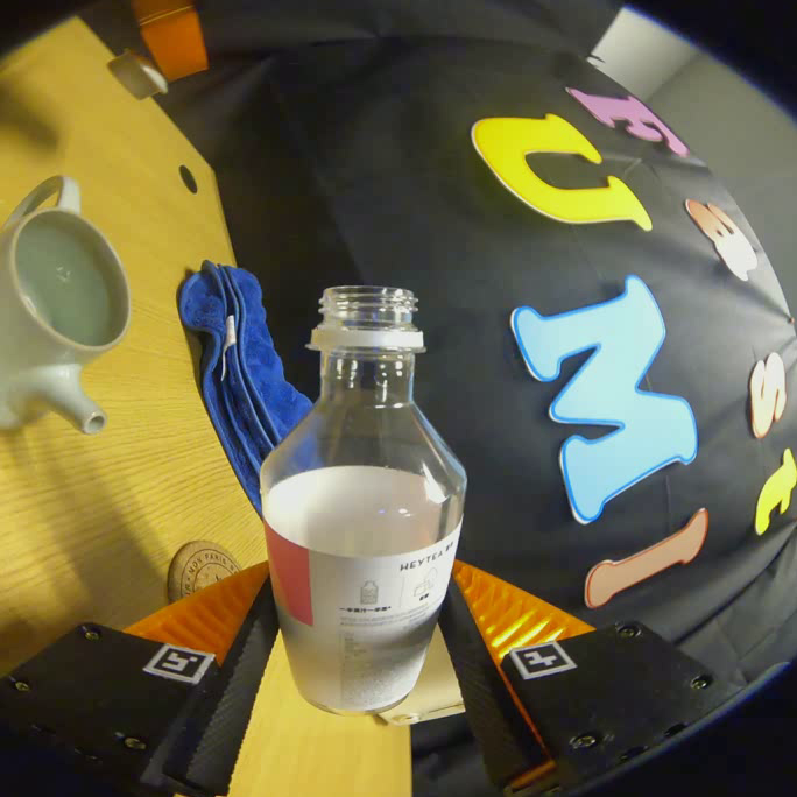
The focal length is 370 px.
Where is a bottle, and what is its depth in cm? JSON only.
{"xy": [361, 471], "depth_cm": 9.1}
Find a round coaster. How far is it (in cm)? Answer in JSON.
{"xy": [200, 564], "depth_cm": 16.8}
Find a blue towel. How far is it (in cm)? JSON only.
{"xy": [258, 407], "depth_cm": 29.3}
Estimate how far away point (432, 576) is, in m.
0.095
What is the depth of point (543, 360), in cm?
43.7
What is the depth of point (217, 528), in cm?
21.3
